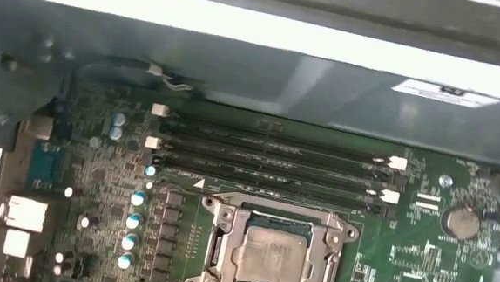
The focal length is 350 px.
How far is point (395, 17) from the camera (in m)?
0.073
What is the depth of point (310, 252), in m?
0.216
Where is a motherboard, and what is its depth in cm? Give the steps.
Location: (196, 195)
Edges: (64, 225), (491, 217)
Size in the image = sqrt((491 - 64)^2 + (225 - 217)^2) = 427 px
Physical size: about 27.8 cm
Depth = focal length * physical size / size in the image = 350 * 27.8 / 427 = 22.8 cm
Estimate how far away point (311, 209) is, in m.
0.222
